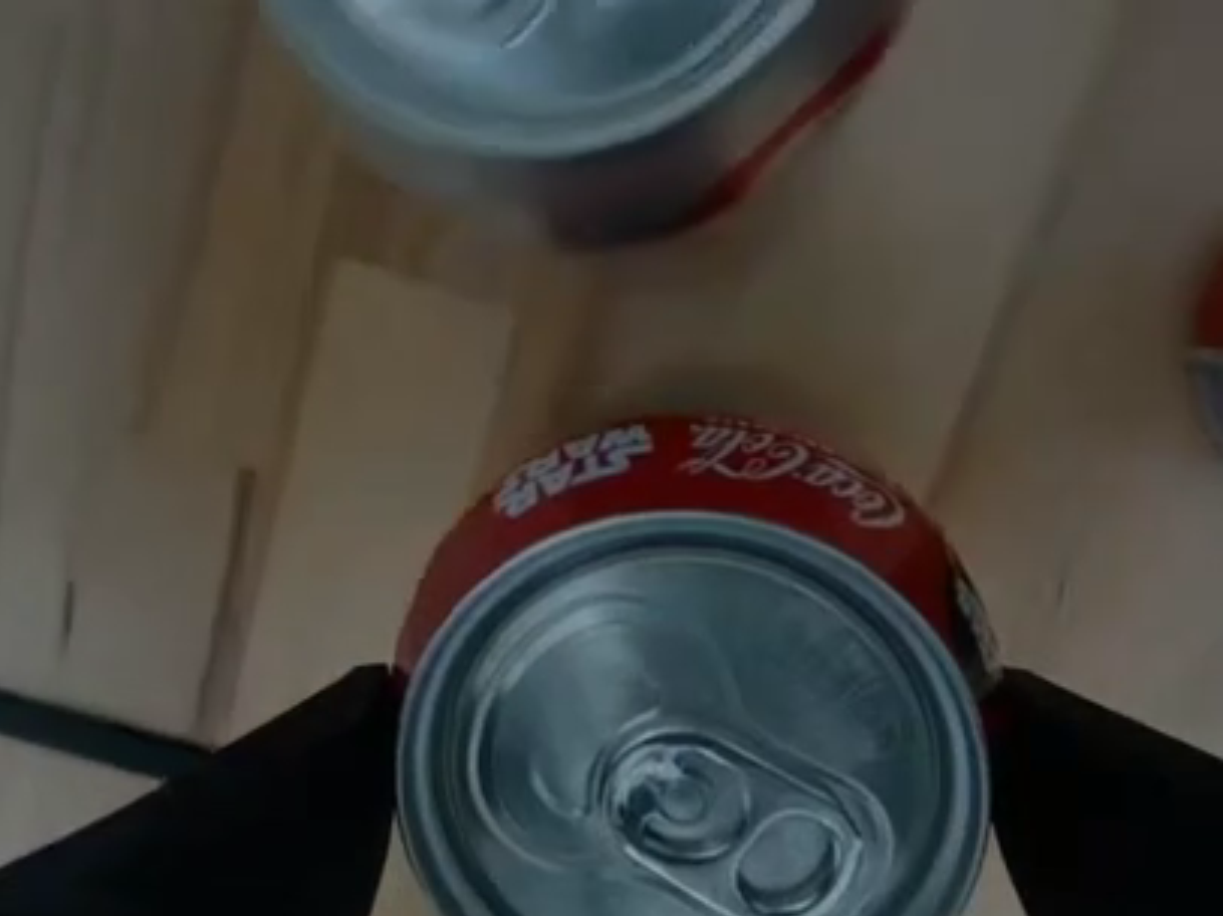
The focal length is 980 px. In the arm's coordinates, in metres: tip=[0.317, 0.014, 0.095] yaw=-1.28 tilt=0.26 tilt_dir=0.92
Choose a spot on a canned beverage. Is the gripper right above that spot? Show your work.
Canned beverage: at (694, 649)
Spot straight below the gripper: (693, 720)
Offset right in the picture ≈ 0.001 m
Offset up in the picture ≈ 0.013 m
Picture right, in the arm's axes = (cos(yaw), sin(yaw)) = (cos(-1.28), sin(-1.28)) = (0.287, -0.958)
Picture up, in the arm's axes = (-sin(yaw), cos(yaw)) = (0.958, 0.287)
Move = offset right × picture right + offset up × picture up = 0.001 × (0.287, -0.958) + 0.013 × (0.958, 0.287) = (0.013, 0.003) m
Goal = tip + move = (0.317, 0.014) + (0.013, 0.003) = (0.330, 0.017) m
Length of the move = √(0.013² + 0.003²) = 0.013 m
Lined up (within 0.02 m)? 0.013 < 0.02, so yes
